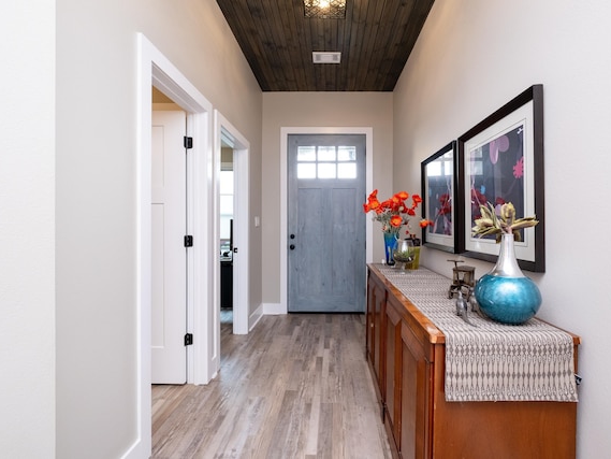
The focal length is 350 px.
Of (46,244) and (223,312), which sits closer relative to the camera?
(46,244)

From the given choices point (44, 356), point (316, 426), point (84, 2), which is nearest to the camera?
point (44, 356)

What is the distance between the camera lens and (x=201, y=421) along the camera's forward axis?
2.07 meters

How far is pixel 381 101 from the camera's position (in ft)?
14.5

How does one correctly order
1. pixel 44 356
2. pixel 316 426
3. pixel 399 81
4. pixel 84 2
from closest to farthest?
pixel 44 356 < pixel 84 2 < pixel 316 426 < pixel 399 81

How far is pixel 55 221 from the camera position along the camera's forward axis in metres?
1.14

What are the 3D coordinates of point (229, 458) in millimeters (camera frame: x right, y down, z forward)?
(-376, 1133, 1729)

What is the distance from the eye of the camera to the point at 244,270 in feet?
12.2

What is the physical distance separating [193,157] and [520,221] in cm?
211

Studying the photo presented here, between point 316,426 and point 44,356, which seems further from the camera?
point 316,426

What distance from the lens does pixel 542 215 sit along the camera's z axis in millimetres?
1198

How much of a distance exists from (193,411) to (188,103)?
1963mm

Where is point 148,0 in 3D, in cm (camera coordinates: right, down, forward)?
(-77, -112, 172)

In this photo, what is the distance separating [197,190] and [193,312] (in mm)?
867

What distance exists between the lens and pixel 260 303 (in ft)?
14.4

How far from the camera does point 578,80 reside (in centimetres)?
103

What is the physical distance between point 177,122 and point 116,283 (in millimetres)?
1419

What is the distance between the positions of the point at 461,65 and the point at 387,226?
118cm

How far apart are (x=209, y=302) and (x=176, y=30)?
1.80 metres

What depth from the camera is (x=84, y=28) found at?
127cm

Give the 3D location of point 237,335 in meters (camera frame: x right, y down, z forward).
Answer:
(-0.71, 1.12, 3.66)

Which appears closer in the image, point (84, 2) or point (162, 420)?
point (84, 2)

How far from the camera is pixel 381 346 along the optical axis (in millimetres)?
2011
